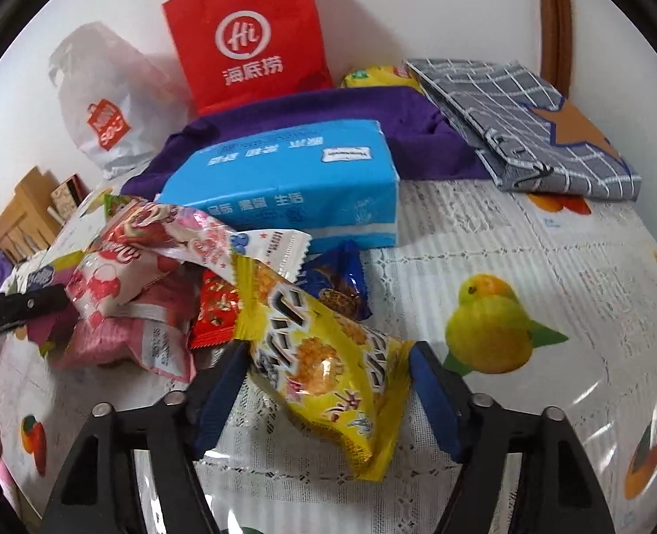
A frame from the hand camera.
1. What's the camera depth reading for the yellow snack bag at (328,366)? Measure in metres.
around 0.085m
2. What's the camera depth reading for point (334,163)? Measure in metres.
around 0.137m
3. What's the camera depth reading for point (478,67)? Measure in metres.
around 0.315m
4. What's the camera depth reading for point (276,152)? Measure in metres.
around 0.153m
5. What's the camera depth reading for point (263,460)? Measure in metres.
around 0.096m
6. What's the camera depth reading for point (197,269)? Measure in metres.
around 0.155m
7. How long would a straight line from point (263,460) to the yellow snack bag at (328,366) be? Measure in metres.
around 0.062m
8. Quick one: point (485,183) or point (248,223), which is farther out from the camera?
point (485,183)
